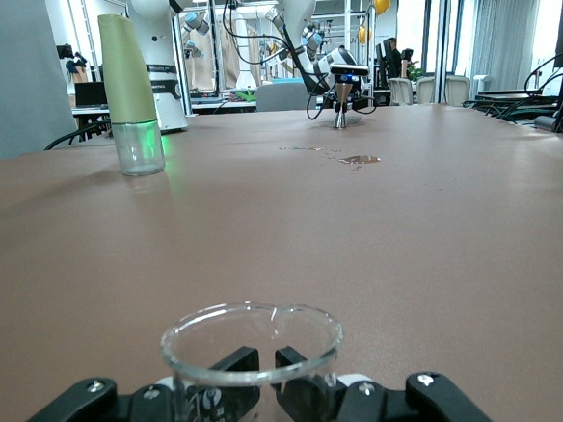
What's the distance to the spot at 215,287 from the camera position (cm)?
The depth is 27.0 cm.

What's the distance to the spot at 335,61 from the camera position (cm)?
The depth is 101.4 cm.

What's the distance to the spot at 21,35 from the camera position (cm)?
The depth is 160.9 cm.

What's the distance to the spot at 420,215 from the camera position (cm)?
The depth is 37.9 cm.

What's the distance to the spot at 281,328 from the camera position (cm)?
The depth is 13.9 cm.

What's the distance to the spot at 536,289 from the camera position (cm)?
The depth is 23.9 cm.

